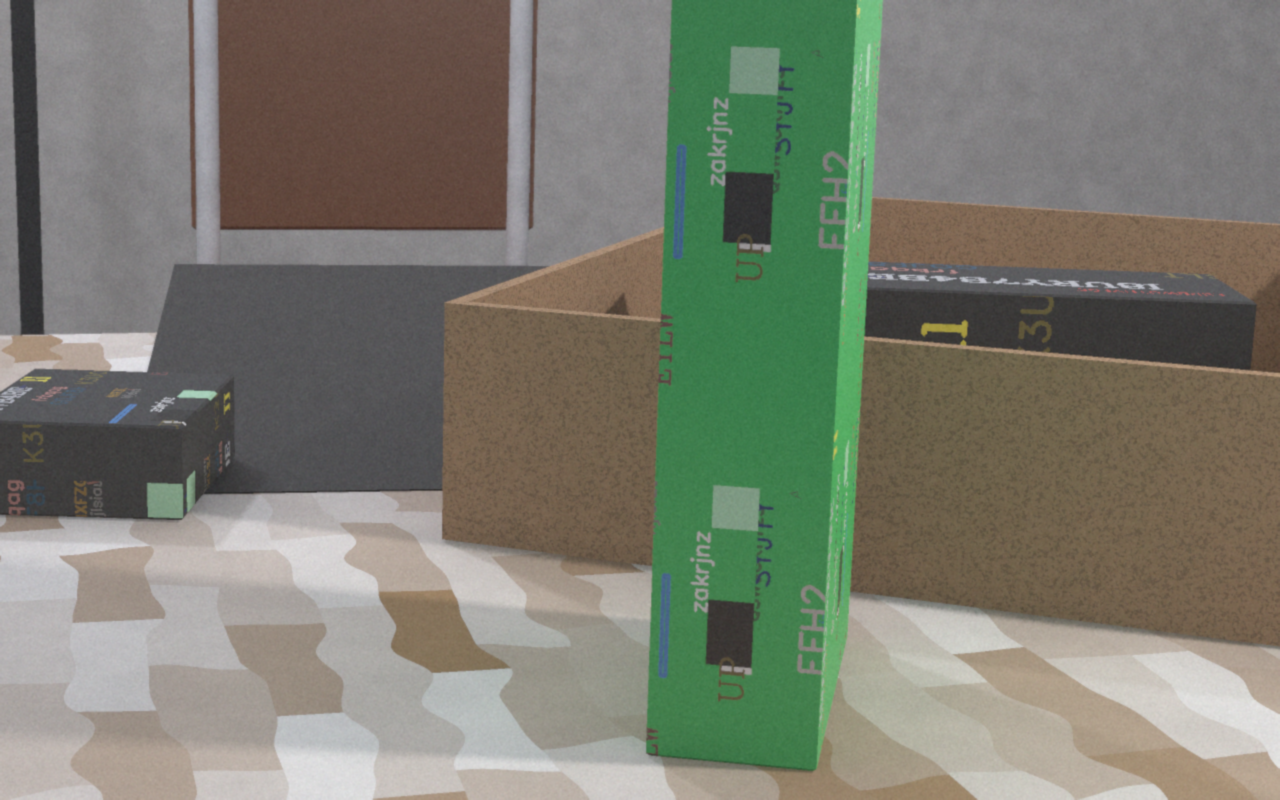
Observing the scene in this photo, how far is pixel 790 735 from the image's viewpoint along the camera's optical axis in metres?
0.46

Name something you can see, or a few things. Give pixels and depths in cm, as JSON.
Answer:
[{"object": "box", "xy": [113, 442], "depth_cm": 64.1}]

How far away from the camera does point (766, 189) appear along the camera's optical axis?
43.6cm

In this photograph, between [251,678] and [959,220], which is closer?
[251,678]

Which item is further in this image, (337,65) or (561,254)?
(561,254)

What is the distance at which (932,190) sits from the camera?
4666 mm

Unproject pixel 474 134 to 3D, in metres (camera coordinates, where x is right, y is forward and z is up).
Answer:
(-0.205, 2.511, 0.329)

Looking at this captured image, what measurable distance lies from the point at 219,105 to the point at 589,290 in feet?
5.91

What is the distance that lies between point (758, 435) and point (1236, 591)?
18.3 cm

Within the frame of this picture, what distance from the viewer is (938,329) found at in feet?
2.25

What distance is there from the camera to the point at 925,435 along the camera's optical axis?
0.58 meters

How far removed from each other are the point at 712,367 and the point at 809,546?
45 mm

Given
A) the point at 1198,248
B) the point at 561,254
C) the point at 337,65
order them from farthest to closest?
the point at 561,254, the point at 337,65, the point at 1198,248

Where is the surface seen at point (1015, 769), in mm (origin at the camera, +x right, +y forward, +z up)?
(86, 466, -85)

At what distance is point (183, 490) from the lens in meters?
0.65

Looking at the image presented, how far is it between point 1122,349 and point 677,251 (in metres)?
0.29

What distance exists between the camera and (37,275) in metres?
2.93

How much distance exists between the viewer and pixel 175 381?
707 mm
